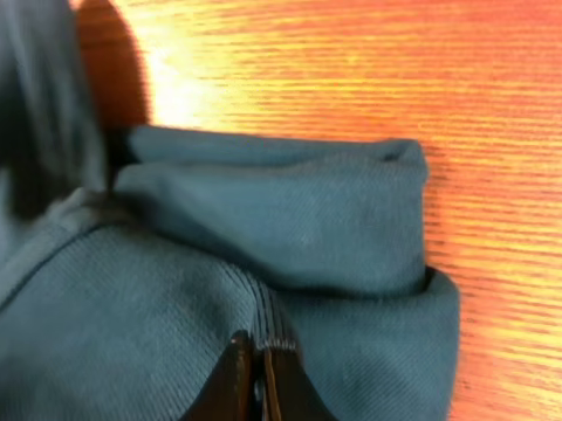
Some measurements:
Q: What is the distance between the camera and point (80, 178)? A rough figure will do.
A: approx. 0.14 m
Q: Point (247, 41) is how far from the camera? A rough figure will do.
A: approx. 0.13 m
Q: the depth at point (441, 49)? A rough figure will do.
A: approx. 0.11 m
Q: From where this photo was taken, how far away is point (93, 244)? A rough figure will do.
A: approx. 0.13 m
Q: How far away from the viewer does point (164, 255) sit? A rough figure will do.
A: approx. 0.13 m
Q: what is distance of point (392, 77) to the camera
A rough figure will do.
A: approx. 0.12 m
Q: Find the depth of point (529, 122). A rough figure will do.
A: approx. 0.11 m
